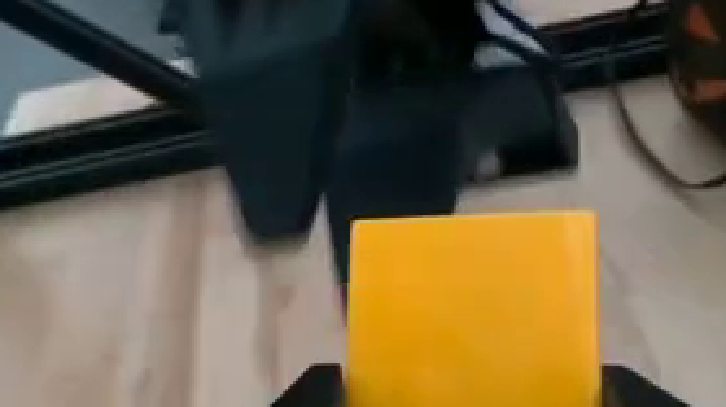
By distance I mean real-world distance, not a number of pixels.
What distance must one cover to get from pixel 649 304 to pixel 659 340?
0.026 meters

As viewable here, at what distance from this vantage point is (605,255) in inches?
18.32

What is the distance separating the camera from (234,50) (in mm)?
159

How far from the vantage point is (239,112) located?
6.10 inches

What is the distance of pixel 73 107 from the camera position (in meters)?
0.718

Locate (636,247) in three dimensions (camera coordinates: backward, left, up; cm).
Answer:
(-46.4, -15.4, -2.5)

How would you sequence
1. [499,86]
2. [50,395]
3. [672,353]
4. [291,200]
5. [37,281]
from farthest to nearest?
1. [37,281]
2. [50,395]
3. [672,353]
4. [499,86]
5. [291,200]

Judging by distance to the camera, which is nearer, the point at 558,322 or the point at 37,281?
the point at 558,322

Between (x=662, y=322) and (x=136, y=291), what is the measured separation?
30.8 cm

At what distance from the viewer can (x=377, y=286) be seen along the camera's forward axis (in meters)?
0.103

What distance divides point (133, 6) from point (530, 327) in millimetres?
3025

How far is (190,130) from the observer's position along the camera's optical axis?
62.6cm

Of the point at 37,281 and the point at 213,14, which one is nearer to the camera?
the point at 213,14

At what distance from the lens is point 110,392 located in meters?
0.452

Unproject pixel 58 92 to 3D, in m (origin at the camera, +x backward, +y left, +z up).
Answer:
(-0.753, 0.267, 0.097)

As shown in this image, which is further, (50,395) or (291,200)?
(50,395)

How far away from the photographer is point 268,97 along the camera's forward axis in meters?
0.153

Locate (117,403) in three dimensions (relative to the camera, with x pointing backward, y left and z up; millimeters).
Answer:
(-444, 130, -107)

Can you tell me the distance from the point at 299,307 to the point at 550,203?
16.5 centimetres

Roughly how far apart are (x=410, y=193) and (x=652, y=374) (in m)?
0.253

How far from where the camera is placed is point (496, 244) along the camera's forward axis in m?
0.101

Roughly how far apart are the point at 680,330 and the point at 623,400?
0.351 m

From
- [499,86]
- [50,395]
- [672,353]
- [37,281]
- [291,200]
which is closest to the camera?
[291,200]
